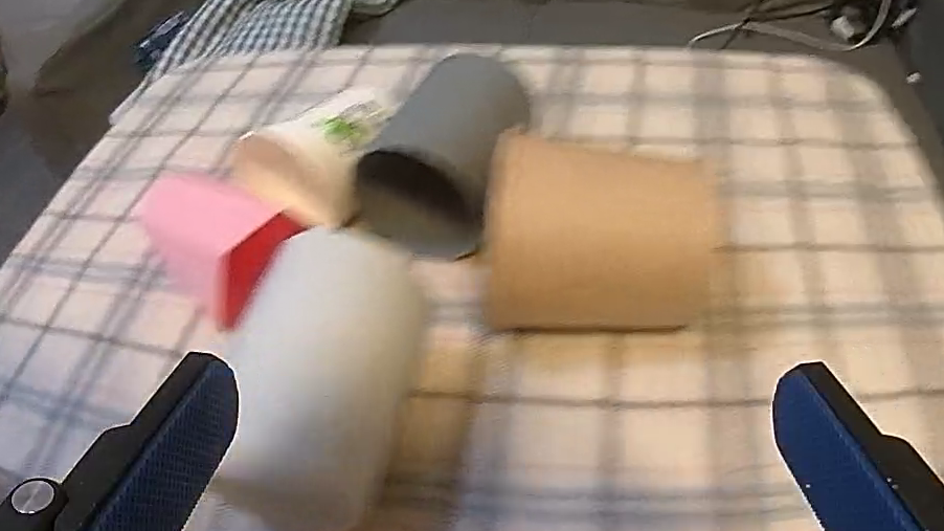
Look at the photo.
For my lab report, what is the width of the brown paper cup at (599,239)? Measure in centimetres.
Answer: about 8.9 cm
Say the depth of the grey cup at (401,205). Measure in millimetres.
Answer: about 340 mm
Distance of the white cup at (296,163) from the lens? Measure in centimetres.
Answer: about 29.9 cm
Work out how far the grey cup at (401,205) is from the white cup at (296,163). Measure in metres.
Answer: about 0.065 m
